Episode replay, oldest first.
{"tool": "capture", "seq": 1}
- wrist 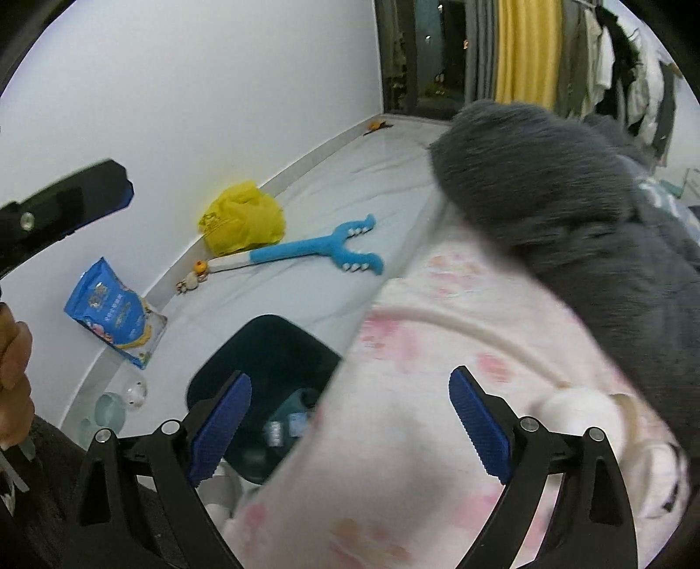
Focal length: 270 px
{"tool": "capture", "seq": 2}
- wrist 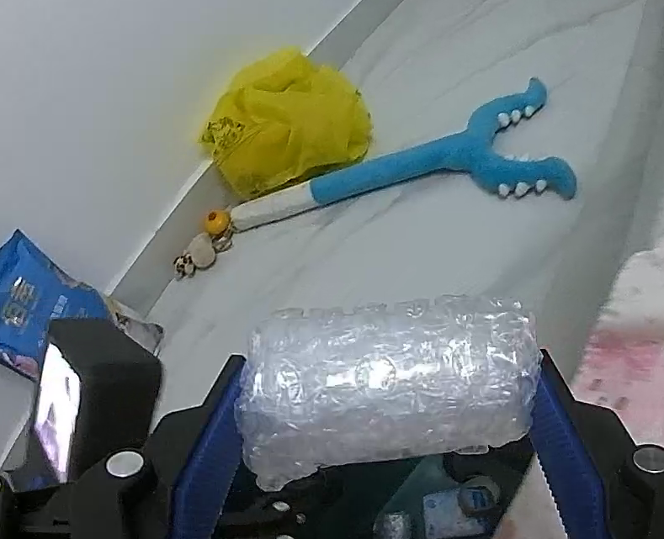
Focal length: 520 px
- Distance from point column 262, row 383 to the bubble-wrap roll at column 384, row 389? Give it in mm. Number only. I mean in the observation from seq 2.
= 25
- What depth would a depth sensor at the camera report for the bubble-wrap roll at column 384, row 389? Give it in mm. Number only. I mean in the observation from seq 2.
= 101
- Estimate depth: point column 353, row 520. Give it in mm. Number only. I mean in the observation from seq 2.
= 567
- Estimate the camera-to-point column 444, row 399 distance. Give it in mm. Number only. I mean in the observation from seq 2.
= 99
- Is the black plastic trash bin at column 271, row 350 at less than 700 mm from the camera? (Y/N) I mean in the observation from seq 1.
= Y
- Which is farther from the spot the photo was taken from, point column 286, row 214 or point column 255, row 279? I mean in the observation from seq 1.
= point column 286, row 214
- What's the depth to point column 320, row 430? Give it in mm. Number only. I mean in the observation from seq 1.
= 176
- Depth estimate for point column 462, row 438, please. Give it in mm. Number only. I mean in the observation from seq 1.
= 140
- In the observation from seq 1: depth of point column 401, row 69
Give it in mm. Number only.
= 1559
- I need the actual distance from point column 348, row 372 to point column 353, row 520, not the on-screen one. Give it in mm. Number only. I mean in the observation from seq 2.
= 542
